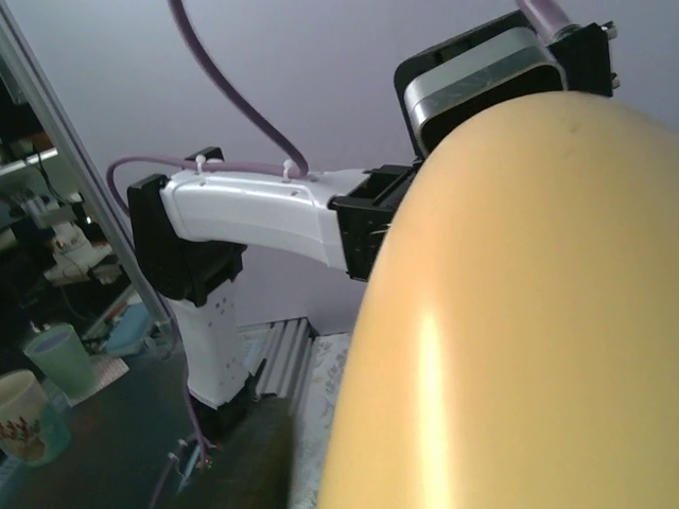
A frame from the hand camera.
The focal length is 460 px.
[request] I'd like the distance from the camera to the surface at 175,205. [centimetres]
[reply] 38.6 cm
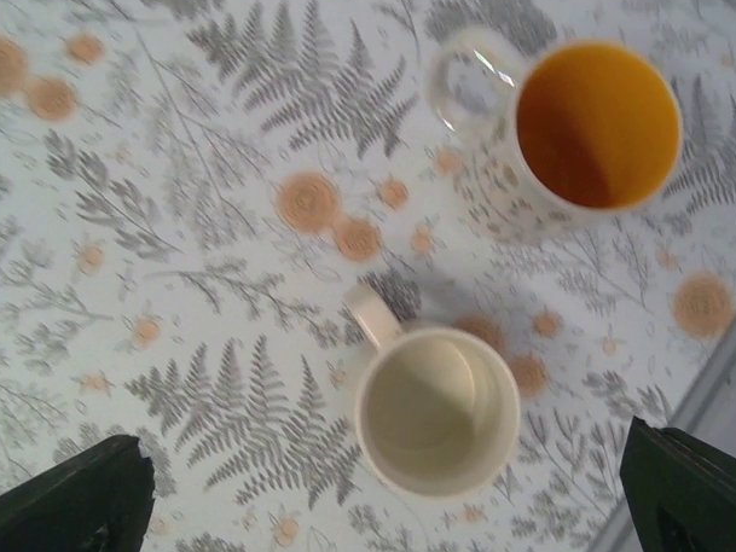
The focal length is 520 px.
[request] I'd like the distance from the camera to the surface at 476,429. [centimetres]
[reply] 32.4 cm
